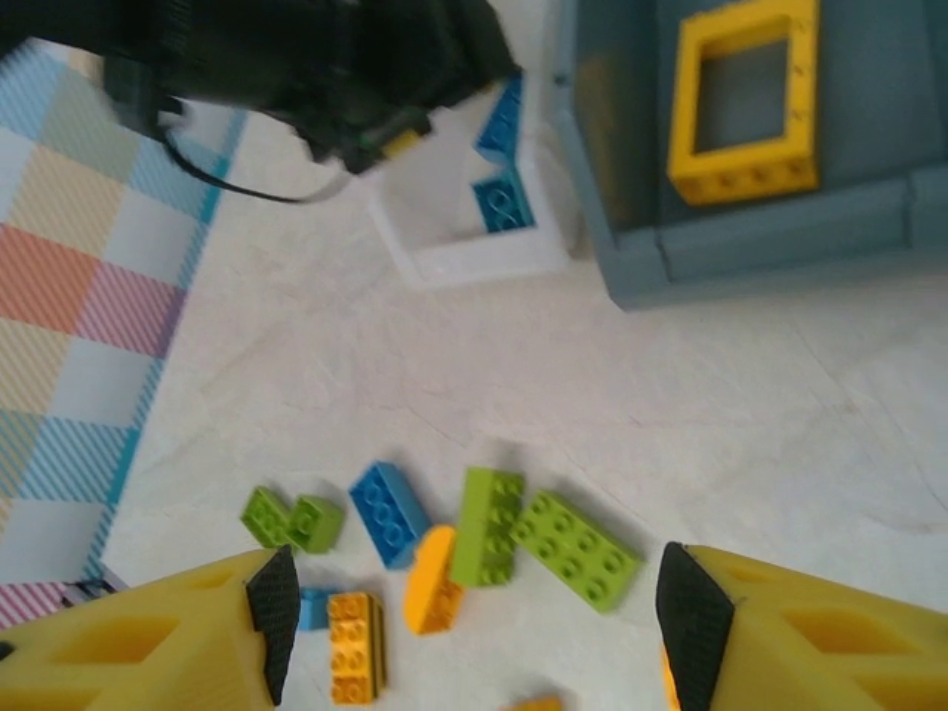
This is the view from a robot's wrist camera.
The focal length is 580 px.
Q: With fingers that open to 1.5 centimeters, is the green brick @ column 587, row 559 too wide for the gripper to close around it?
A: Yes.
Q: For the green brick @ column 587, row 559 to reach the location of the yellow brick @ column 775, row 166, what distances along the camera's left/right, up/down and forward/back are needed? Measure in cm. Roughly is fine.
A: right: 9, up: 19, back: 1
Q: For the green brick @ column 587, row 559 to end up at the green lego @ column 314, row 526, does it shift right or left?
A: left
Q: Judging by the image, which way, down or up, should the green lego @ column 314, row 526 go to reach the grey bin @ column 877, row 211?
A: up
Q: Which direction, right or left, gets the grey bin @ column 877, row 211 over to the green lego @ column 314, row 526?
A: left
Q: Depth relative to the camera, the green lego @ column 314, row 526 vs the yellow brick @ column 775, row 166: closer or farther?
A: farther
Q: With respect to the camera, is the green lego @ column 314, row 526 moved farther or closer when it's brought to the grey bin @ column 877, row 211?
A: closer
